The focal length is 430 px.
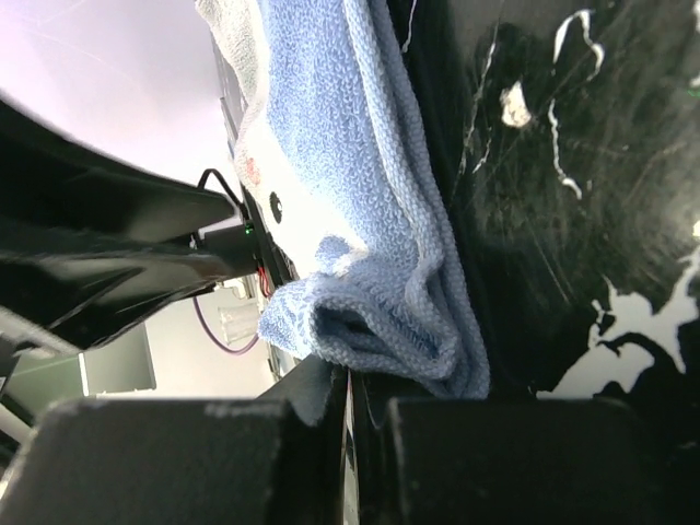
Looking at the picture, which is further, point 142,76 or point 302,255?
point 142,76

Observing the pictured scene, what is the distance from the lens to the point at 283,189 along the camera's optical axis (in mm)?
154

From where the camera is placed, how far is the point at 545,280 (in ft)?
0.228

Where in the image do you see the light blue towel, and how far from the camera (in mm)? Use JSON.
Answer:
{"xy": [350, 186], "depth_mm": 104}

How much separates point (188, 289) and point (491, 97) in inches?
6.68

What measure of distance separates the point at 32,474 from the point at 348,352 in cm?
6.6

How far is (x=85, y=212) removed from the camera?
21.2 centimetres

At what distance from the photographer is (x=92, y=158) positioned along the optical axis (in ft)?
0.647

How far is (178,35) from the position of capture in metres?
0.602

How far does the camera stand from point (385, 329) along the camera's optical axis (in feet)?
0.291

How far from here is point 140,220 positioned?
219 millimetres

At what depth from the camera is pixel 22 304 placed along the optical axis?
0.174 meters

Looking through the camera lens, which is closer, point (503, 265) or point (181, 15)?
point (503, 265)

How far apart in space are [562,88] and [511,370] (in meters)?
0.053

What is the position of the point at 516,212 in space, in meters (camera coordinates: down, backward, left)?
(-0.009, -0.072, -0.028)

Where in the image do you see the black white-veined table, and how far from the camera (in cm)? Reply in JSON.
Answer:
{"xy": [547, 164], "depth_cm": 6.3}

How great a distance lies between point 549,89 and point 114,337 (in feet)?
0.712

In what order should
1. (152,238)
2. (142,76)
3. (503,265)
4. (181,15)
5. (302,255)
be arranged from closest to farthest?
(503,265) → (302,255) → (152,238) → (181,15) → (142,76)

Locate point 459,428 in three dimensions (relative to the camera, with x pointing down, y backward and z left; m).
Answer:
(0.012, -0.032, -0.008)
